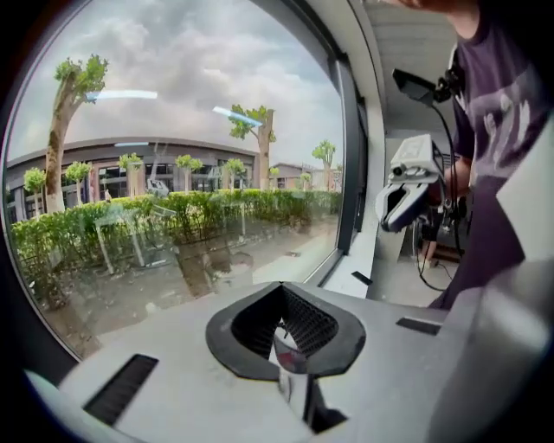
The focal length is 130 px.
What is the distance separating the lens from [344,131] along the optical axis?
891 millimetres

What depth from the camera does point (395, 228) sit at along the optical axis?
0.532ft

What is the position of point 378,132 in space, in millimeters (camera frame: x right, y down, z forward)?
(1330, -1187, 1298)

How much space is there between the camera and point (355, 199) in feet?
3.224

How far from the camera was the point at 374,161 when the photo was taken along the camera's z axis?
143.8cm

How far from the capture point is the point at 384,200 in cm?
19.8

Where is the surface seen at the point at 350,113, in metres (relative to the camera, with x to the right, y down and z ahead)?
(0.586, -0.893, 0.822)

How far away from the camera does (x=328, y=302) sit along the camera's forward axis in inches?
2.85

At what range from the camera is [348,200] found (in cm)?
101.2

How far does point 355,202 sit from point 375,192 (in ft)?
2.945

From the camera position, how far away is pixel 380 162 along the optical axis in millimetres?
1393

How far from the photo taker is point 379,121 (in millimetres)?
1241

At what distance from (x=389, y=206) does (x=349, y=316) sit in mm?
230

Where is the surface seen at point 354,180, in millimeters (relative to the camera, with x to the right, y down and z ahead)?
(611, -333, 955)
